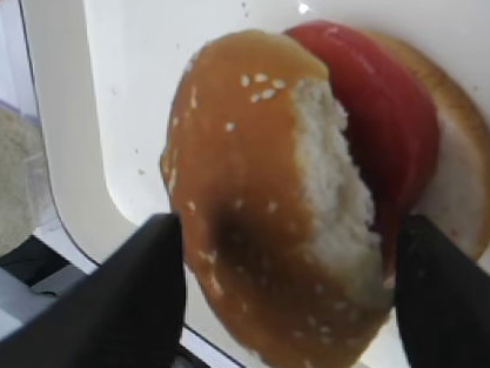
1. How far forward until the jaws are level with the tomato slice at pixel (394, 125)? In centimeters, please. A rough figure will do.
3
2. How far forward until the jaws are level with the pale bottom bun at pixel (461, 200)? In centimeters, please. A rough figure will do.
3
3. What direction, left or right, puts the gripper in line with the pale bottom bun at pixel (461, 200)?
right
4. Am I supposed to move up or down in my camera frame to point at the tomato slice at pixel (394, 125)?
up
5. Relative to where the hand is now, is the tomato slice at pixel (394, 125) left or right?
right
